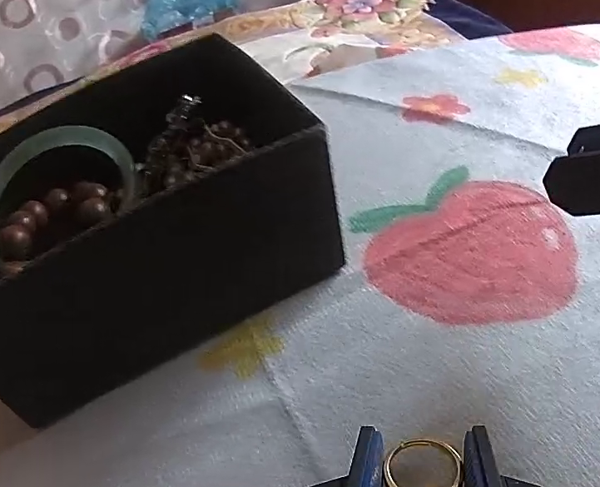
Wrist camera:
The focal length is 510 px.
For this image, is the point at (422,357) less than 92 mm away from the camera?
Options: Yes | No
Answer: No
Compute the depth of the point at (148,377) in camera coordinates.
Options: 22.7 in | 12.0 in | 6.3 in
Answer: 6.3 in
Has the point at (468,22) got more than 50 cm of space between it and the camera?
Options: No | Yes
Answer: Yes
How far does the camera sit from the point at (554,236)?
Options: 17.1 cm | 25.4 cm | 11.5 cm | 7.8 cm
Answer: 17.1 cm
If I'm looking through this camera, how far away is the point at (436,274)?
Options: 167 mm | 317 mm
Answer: 167 mm
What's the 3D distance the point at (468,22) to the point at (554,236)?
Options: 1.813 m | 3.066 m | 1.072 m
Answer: 1.072 m
